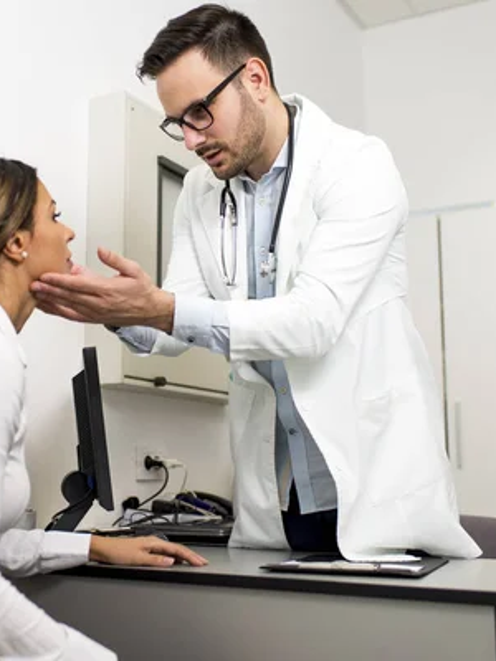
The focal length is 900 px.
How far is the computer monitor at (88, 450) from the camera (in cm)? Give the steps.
Endpoints: (95, 348), (63, 530)
Physical size ≈ 32.2 cm
Size in the image = √((95 − 63)² + (530 − 348)²) = 185 px
Depth = focal length × physical size / size in the image = 900 × 32.2 / 185 = 156.6 cm
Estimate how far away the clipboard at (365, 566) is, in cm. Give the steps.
Endpoints: (260, 566), (443, 565)
Physical size ≈ 25.8 cm
Size in the image = √((443 − 260)² + (566 − 565)²) = 183 px
Depth = focal length × physical size / size in the image = 900 × 25.8 / 183 = 126.9 cm
